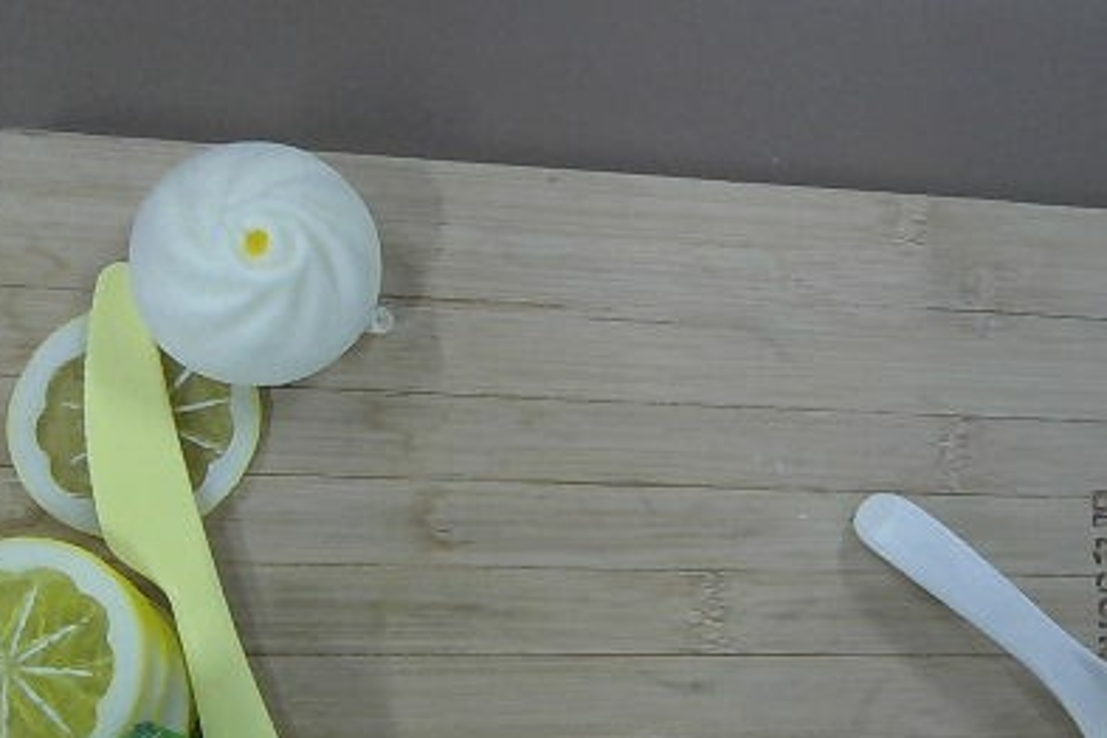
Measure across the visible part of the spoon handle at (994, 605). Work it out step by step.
Physical size ≈ 7.2 cm
Endpoints: (863, 502), (1071, 665)
Size in the image = √((1071 − 863)² + (665 − 502)²) = 264 px
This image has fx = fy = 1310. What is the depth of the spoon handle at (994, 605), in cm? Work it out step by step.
Distance = focal length × physical size / size in the image = 1310 × 7.2 / 264 = 35.7 cm
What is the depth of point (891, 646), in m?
0.368
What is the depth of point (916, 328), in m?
0.382
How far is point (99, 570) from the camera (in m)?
0.313
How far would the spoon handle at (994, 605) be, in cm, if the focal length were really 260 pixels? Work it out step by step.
Distance = focal length × physical size / size in the image = 260 × 7.2 / 264 = 7.1 cm
